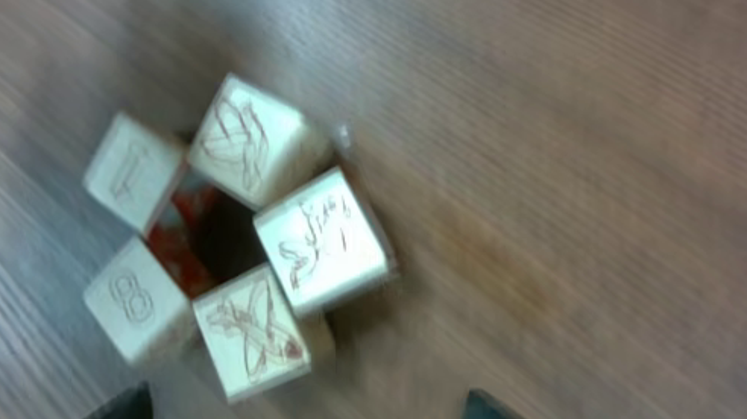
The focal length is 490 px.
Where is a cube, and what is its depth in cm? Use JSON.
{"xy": [266, 346], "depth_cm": 14.1}
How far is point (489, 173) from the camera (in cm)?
15.5
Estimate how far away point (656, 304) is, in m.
0.139
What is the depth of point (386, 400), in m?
0.160
